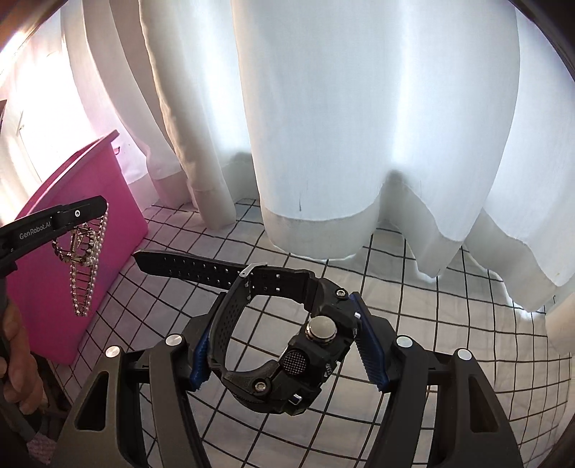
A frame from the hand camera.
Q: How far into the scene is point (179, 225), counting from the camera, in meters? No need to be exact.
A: 0.33 meters
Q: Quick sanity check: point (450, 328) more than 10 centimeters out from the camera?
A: Yep
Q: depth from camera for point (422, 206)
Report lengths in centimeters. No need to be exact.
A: 20 centimeters
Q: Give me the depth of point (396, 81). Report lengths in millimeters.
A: 135 millimeters
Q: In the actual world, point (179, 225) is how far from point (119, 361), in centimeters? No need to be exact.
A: 31 centimeters
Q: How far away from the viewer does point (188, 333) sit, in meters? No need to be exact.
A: 0.08 meters
